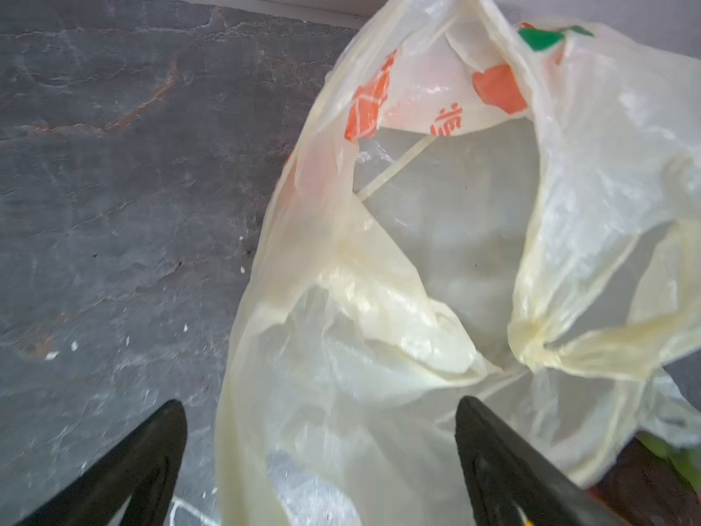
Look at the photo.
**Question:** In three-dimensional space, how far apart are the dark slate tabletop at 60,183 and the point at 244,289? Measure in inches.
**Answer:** 5.9 in

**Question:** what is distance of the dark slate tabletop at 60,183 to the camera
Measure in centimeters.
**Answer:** 19.2 cm

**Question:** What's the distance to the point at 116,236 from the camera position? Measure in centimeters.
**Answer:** 20.1 cm

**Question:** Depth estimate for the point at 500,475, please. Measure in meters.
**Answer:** 0.078 m

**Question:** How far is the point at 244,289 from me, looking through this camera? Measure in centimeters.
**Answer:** 22.8 cm

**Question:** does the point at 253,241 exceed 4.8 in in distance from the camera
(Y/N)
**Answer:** Y

